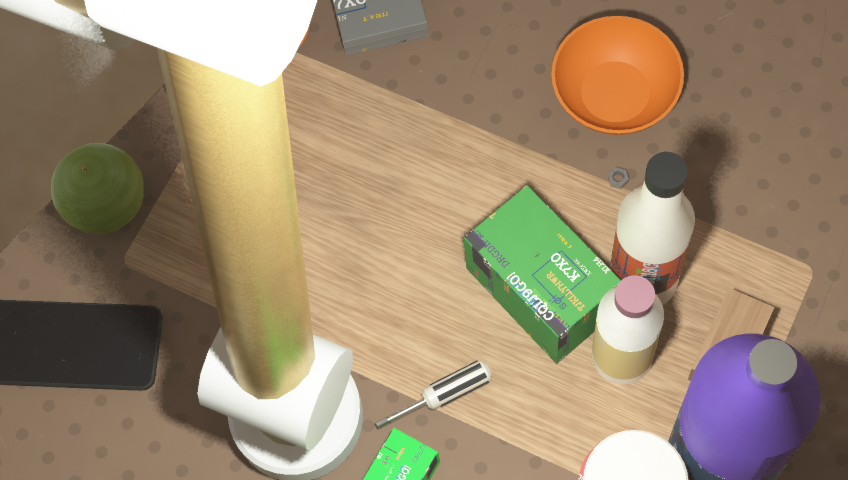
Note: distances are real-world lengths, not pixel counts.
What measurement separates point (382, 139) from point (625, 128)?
220 millimetres

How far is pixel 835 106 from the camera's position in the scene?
1367 millimetres

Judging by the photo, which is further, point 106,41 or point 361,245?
point 361,245

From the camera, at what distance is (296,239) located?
97.2 cm

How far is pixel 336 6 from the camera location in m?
1.403

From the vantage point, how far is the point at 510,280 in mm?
1243

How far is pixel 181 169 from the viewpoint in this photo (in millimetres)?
1383

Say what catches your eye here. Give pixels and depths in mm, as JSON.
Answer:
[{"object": "bowl", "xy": [617, 75], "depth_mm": 1387}, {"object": "bottle", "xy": [655, 227], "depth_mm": 1156}]

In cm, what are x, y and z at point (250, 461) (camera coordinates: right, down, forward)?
(-14.4, 18.4, 125.7)

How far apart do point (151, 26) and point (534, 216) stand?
57.1 centimetres

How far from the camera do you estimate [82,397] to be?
1.310 metres

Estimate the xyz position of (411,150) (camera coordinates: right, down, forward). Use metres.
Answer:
(-0.011, -0.081, 1.376)

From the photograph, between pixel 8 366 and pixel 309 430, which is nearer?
pixel 309 430

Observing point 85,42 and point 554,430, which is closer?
point 554,430

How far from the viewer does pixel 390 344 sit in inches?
51.58

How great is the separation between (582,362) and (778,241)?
0.672ft

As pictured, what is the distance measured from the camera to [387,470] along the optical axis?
4.047ft

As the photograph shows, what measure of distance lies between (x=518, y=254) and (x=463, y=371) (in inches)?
4.40
